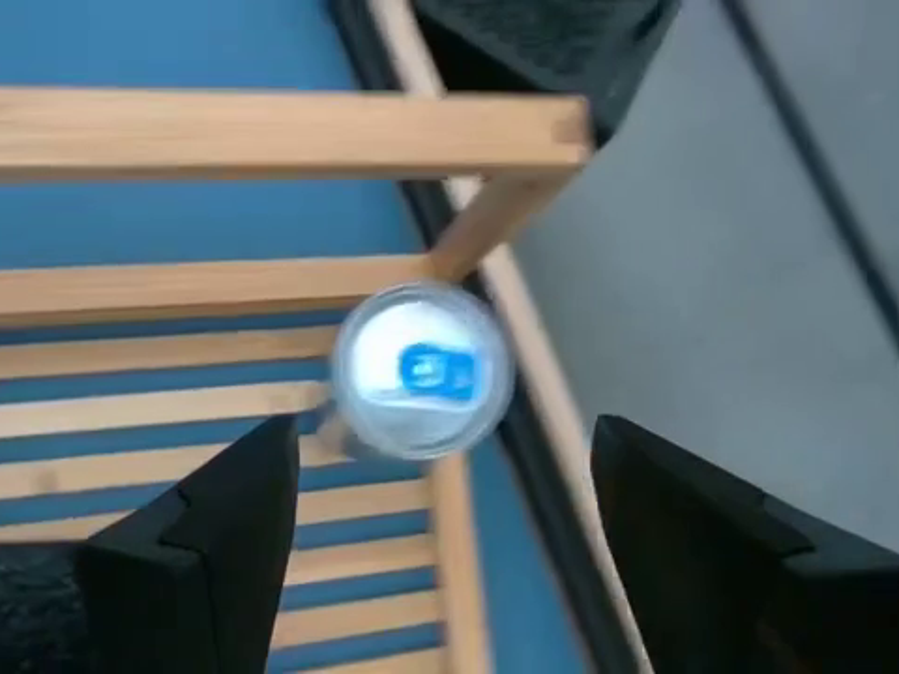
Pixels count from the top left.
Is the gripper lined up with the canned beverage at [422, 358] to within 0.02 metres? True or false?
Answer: true
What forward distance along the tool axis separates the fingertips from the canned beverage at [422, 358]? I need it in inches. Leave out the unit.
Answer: 2.3
